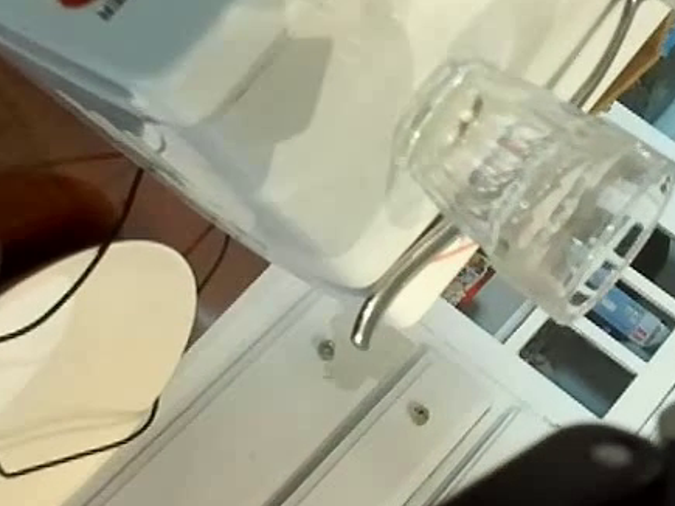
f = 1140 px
What distance separates the point at (633, 162) from the camera? Answer: 11.0 inches
What distance separates the point at (477, 384) from the camera? Answer: 70.1 inches
What distance separates the point at (663, 106) from the camera? Answer: 83.7 inches
What distance separates the point at (169, 421) from the camera? Answer: 68.9 inches
What distance separates the point at (446, 256) from the camera? Answer: 15.3 inches
What distance separates the point at (345, 50) from the camera? Answer: 9.9 inches
Give the 3D distance separating the point at (345, 50) and the point at (663, 106). Answer: 78.3 inches
